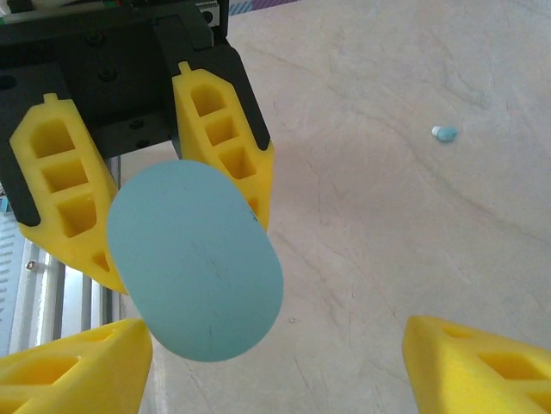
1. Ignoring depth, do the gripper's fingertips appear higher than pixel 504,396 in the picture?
Yes.
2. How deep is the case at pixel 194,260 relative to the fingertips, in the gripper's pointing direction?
About 0.6 cm.
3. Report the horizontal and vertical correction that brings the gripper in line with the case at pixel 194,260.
2.2 cm to the left, 2.1 cm up.
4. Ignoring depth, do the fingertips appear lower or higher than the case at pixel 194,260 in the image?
Lower.
